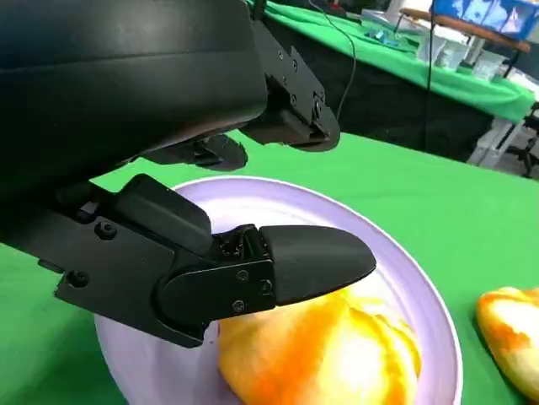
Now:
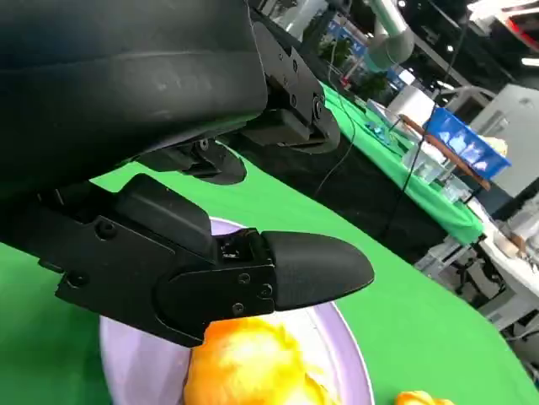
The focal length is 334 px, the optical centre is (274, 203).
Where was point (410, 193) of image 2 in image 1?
[437, 88]
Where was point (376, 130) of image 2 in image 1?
[378, 35]
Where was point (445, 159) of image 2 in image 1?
[467, 37]
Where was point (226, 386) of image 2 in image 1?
[256, 349]
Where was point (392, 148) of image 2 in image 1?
[402, 48]
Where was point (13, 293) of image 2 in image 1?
[12, 320]
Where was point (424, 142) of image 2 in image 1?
[436, 26]
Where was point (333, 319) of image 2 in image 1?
[380, 241]
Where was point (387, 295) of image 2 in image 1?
[440, 200]
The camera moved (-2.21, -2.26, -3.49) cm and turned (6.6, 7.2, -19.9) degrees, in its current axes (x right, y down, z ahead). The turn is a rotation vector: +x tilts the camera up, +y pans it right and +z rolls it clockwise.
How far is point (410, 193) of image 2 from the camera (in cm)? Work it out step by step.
In image 1: (437, 88)
Lens distortion: small
With the camera's turn undone = (437, 88) rotated by (-6.6, -7.2, 19.9) degrees = (406, 184)
Parallax in y = 184 - 193 = -9 px, too small to triangulate
Depth: about 83.8 cm
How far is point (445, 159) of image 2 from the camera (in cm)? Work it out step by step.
In image 1: (467, 37)
Lens distortion: small
With the camera's turn undone = (467, 37) rotated by (-6.6, -7.2, 19.9) degrees = (443, 151)
Parallax in y = 151 - 159 = -8 px, too small to triangulate
Depth: about 90.0 cm
